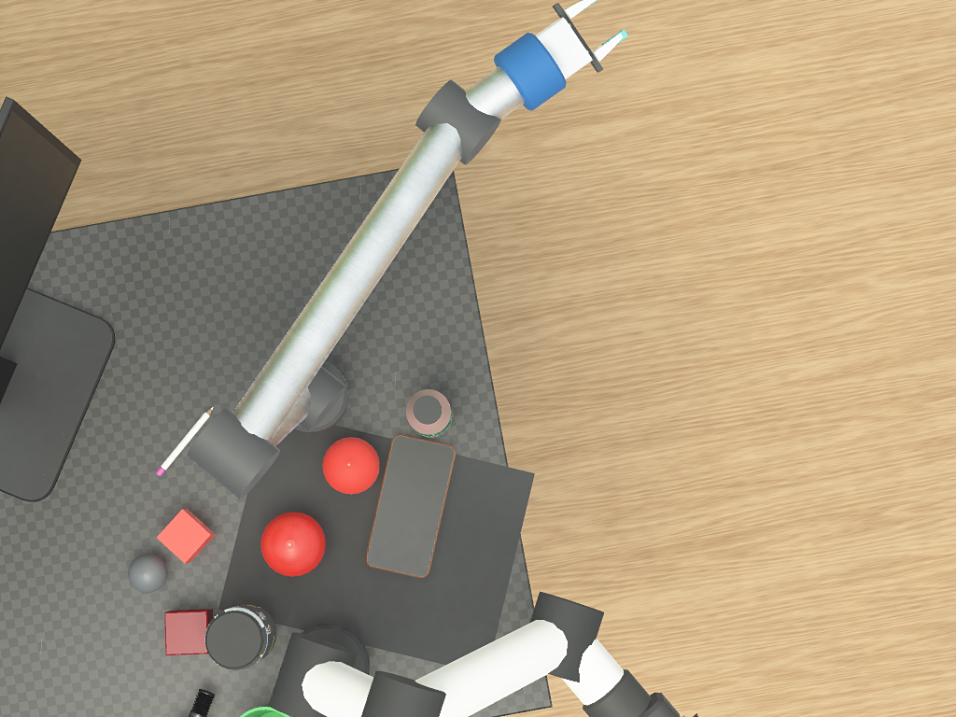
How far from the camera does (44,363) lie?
7.503ft

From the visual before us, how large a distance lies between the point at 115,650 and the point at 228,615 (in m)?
0.19

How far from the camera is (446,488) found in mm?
2275

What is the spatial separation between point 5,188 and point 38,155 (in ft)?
0.26

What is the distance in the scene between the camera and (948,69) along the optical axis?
10.166 feet

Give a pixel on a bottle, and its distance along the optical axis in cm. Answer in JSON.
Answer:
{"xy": [428, 413], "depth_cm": 215.6}

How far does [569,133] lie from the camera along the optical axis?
10.148 feet

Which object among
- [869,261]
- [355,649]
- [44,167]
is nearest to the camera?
[44,167]

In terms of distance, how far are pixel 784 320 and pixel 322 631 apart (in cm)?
110.2

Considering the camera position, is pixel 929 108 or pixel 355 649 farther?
pixel 929 108

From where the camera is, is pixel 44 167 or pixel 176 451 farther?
pixel 176 451

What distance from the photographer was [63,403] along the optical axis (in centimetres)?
228.3

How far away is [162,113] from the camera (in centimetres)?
309.8

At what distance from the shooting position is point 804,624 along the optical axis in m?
3.04

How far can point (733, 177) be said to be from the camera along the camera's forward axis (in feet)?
10.13

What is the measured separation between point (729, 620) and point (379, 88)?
3.125 feet

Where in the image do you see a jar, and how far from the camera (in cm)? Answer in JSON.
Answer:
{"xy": [240, 637], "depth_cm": 215.1}

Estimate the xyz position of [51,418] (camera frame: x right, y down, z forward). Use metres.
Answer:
(-0.474, 0.067, 2.282)

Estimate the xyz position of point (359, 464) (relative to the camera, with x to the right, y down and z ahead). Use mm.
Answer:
(-128, 115, 2229)
